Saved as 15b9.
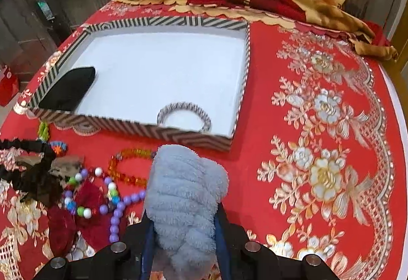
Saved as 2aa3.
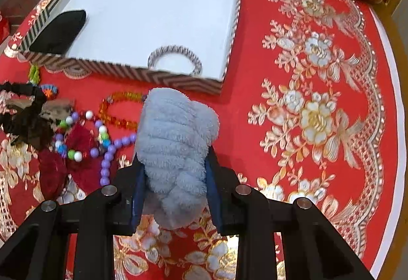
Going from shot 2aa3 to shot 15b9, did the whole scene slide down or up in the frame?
down

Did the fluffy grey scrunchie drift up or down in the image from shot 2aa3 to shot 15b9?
down

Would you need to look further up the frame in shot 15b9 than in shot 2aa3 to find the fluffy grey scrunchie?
no

